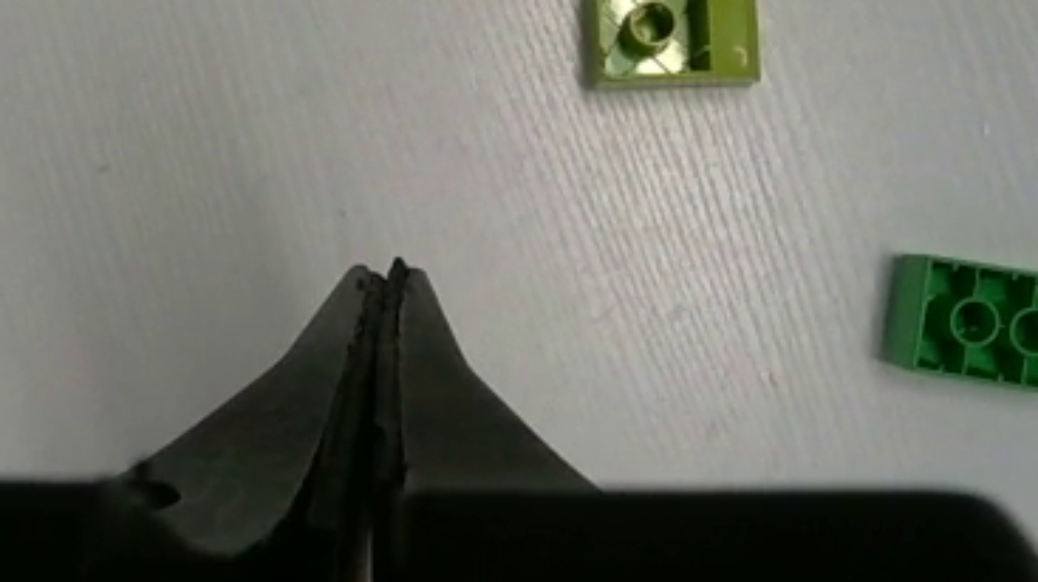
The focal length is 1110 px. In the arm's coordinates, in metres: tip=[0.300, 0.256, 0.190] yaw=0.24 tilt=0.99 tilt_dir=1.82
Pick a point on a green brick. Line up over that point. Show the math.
Green brick: pixel (977, 323)
Spot straight below the gripper: (422, 288)
Error right in the picture: about 0.151 m
Error up in the picture: about -0.008 m
Picture right, in the arm's axes = (cos(yaw), sin(yaw)) = (cos(0.24), sin(0.24)) = (0.971, 0.238)
Picture up, in the arm's axes = (-sin(yaw), cos(yaw)) = (-0.238, 0.971)
Move = error right * picture right + error up * picture up = 0.151 * (0.971, 0.238) + (-0.008) * (-0.238, 0.971) = (0.149, 0.028) m
Goal = tip + move = (0.300, 0.256) + (0.149, 0.028) = (0.449, 0.284) m
Distance to move = sqrt(0.149^2 + 0.028^2) = 0.152 m
Lined up to begin with (within 0.02 m)? 0.152 >= 0.02, so no
